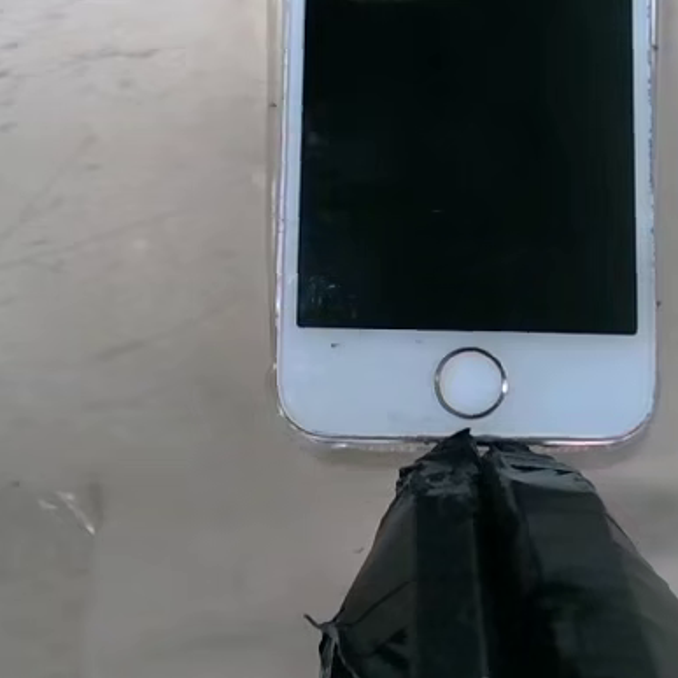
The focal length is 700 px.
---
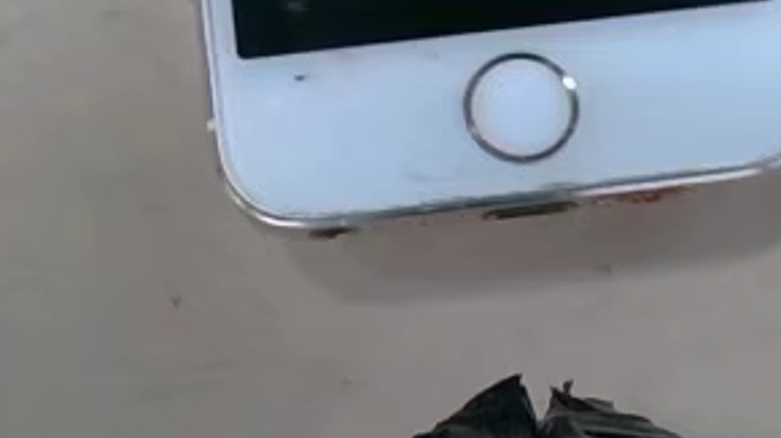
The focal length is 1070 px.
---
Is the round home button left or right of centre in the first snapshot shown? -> Right
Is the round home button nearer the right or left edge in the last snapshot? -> Right
